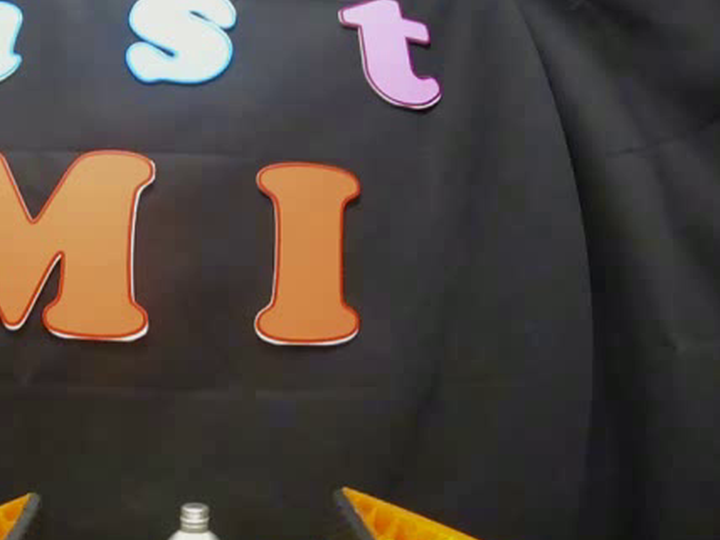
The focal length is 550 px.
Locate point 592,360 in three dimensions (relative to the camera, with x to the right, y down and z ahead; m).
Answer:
(0.399, 0.165, 0.859)

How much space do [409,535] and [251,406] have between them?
71.1cm

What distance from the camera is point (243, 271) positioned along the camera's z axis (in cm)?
82.7

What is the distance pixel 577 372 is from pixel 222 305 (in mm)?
588

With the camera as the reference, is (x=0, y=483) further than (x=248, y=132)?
No

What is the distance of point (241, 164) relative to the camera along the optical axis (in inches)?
33.98

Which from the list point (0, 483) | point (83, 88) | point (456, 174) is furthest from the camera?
point (456, 174)

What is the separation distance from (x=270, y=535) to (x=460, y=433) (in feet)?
1.17

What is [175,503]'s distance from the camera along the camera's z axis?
0.72m

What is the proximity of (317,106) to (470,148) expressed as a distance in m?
0.30

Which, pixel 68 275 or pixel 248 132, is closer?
pixel 68 275

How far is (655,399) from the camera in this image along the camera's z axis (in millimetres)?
733

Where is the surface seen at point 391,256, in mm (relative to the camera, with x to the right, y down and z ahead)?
(53, -25, 916)

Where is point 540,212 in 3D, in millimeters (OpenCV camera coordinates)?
(323, -111, 934)

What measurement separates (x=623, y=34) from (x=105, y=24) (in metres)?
0.97

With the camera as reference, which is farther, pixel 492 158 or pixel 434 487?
pixel 492 158

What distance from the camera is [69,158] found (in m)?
0.77

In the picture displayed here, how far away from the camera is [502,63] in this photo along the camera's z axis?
1.04 metres

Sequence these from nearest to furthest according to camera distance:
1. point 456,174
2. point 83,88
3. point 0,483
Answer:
1. point 0,483
2. point 83,88
3. point 456,174

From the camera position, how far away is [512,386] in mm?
874

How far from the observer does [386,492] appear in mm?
835

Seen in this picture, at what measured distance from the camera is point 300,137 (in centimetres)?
90.9

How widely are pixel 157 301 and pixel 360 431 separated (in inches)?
15.41
